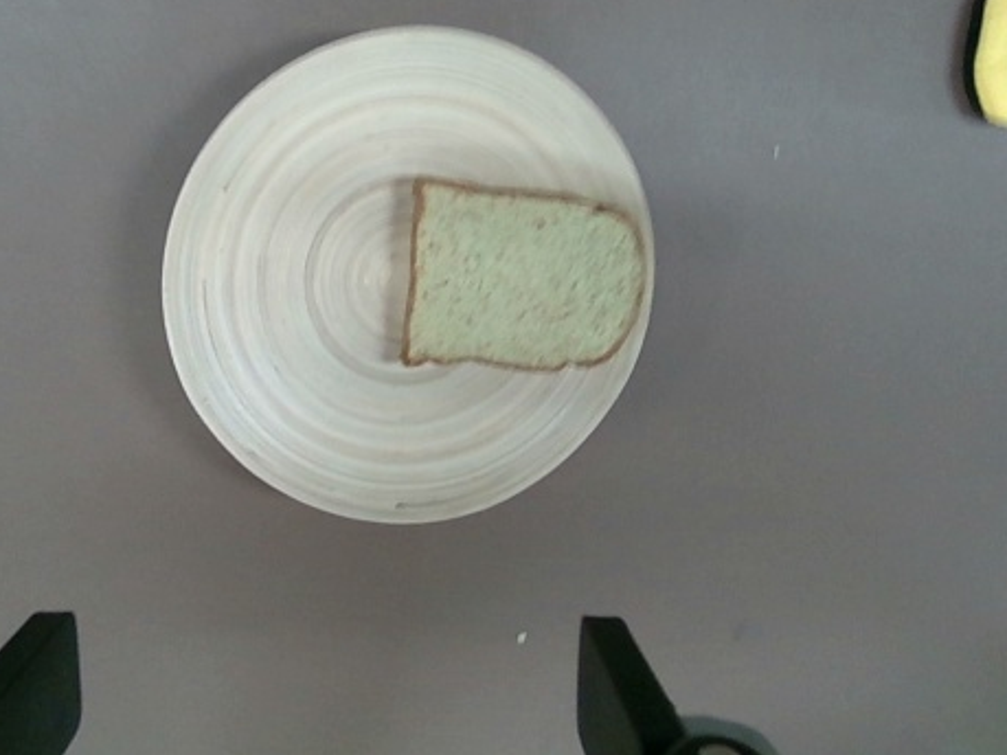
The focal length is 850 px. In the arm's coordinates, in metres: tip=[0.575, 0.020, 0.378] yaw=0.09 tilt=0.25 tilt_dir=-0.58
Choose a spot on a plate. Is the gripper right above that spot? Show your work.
Plate: pixel (290, 314)
Where the gripper would land: (245, 308)
Offset right in the image ≈ 0.028 m
Offset up in the image ≈ -0.007 m
Image right, in the arm's axes = (cos(yaw), sin(yaw)) = (cos(0.09), sin(0.09)) = (0.996, 0.090)
Image up, in the arm's axes = (-sin(yaw), cos(yaw)) = (-0.090, 0.996)
Move = offset right * image right + offset up * image up = 0.028 * (0.996, 0.090) + (-0.007) * (-0.090, 0.996) = (0.029, -0.004) m
Target = tip + move = (0.575, 0.020) + (0.029, -0.004) = (0.604, 0.016) m
Distance to move = sqrt(0.029^2 + (-0.004)^2) = 0.029 m
Lined up (within 0.02 m)? 0.029 >= 0.02, so no
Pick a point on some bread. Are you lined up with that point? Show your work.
Bread: pixel (518, 277)
Where the gripper would land: (245, 308)
Offset right in the image ≈ 0.164 m
Offset up in the image ≈ 0.014 m
Image right, in the arm's axes = (cos(yaw), sin(yaw)) = (cos(0.09), sin(0.09)) = (0.996, 0.090)
Image up, in the arm's axes = (-sin(yaw), cos(yaw)) = (-0.090, 0.996)
Move = offset right * image right + offset up * image up = 0.164 * (0.996, 0.090) + 0.014 * (-0.090, 0.996) = (0.162, 0.029) m
Target = tip + move = (0.575, 0.020) + (0.162, 0.029) = (0.737, 0.049) m
Distance to move = sqrt(0.162^2 + 0.029^2) = 0.165 m
Lined up (within 0.02 m)? 0.165 >= 0.02, so no
